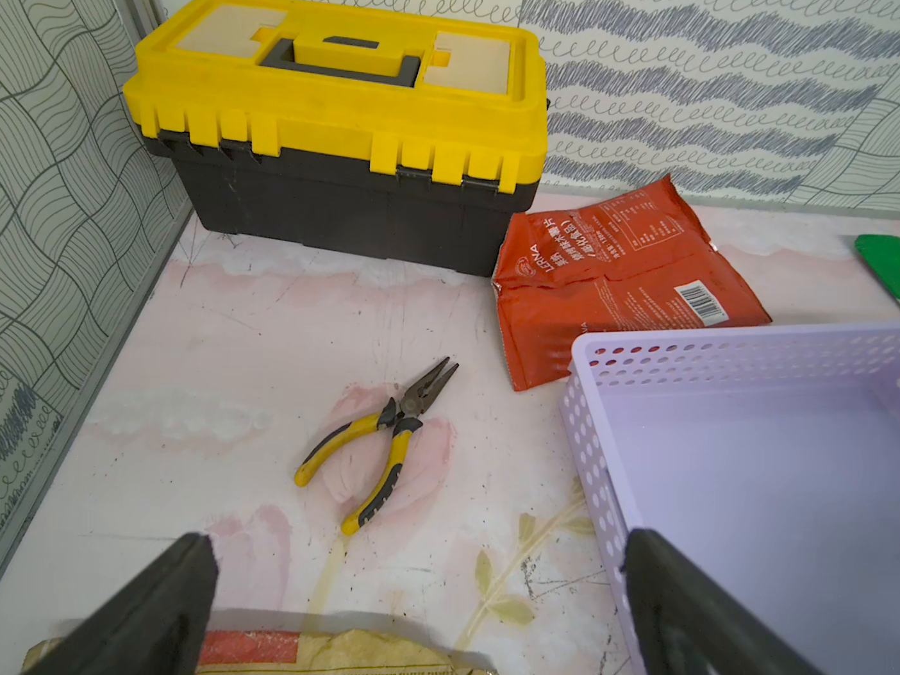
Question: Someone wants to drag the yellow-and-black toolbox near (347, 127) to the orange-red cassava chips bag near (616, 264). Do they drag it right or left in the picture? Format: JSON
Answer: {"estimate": "right"}

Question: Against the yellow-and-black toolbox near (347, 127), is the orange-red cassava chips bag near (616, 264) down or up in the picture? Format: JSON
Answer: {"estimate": "down"}

